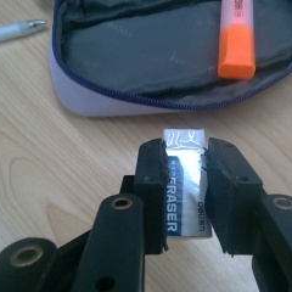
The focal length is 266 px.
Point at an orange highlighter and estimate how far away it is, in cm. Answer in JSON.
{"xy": [236, 45], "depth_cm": 17.9}
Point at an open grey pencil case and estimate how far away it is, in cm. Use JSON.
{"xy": [179, 55], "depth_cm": 20.5}
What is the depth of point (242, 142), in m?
0.18
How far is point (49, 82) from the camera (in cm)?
20.4
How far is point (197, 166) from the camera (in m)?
0.10
